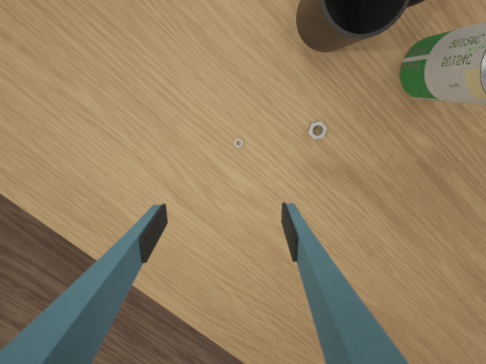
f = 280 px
(1) The nut at (321, 132), left of the hand or right of it?
Solution: Right.
(2) In its own camera frame, must the tool tip rise or drop to point straight at the can at (448, 67)?
Solution: Up.
(3) Measure the gap from the fingertips to the nut at (236, 144). Roughly is fine.
Solution: 200 millimetres.
(4) Left or right: where is the mug at (348, 18) relative to the jaws?
Solution: Right.
(5) How far must the end effector move forward until its tips are level with the mug at (348, 18)? Roughly is fine.
Solution: 199 millimetres.
(6) How far must you still advance to be level with the can at (448, 67)? Roughly is fine.
Solution: 120 millimetres.
